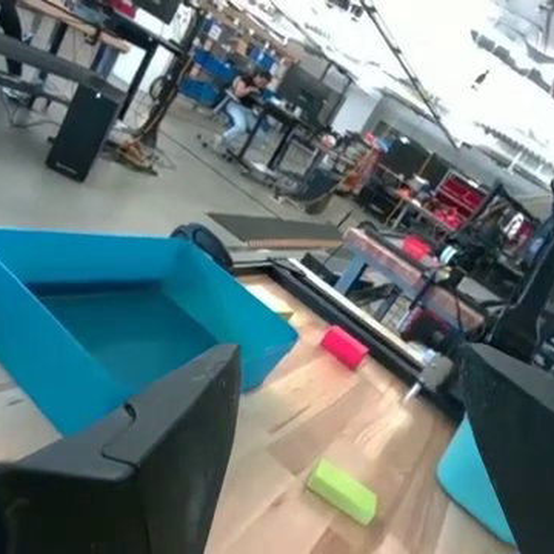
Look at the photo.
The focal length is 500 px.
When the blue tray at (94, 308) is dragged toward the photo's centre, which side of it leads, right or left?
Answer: Right
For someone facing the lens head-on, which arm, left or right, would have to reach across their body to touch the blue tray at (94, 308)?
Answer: Left
